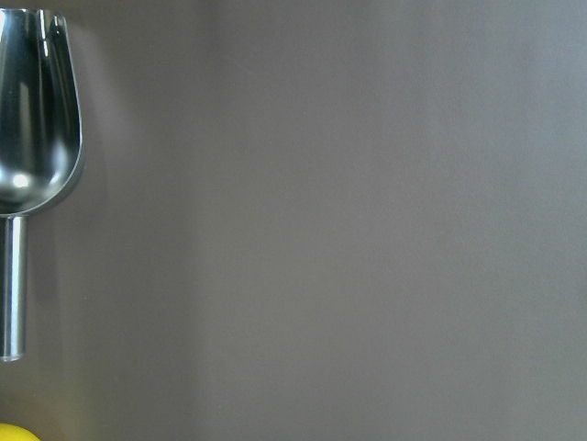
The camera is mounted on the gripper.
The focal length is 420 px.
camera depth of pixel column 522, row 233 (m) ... 0.333
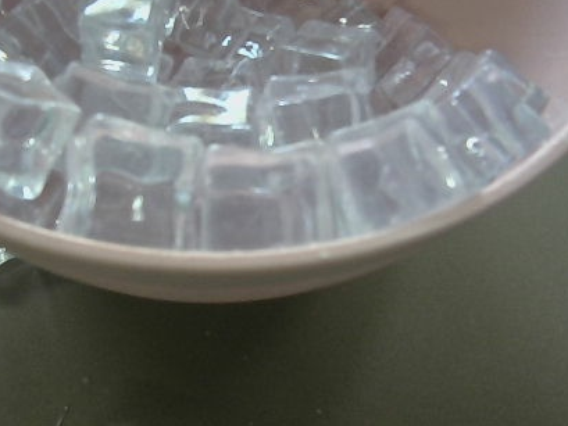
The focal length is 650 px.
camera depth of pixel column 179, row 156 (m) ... 0.120
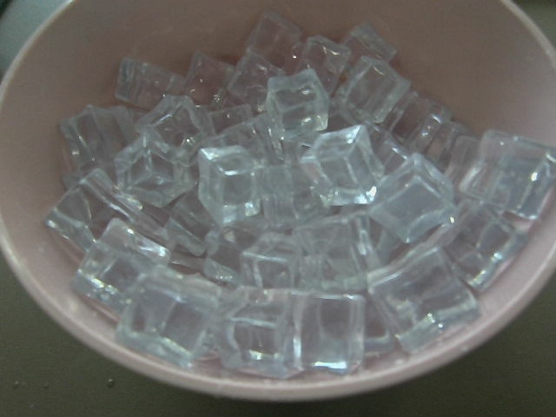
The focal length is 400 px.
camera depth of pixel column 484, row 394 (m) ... 0.181
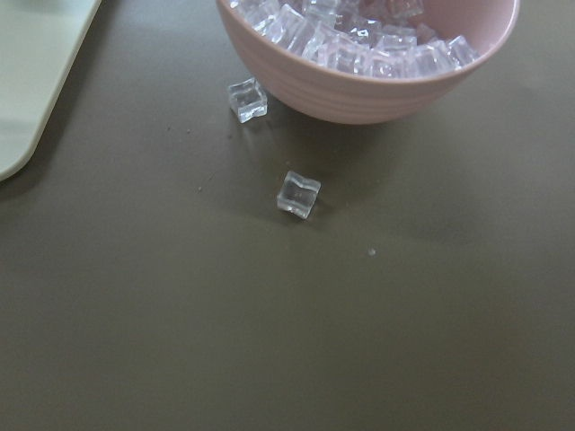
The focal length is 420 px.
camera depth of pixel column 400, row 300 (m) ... 0.276
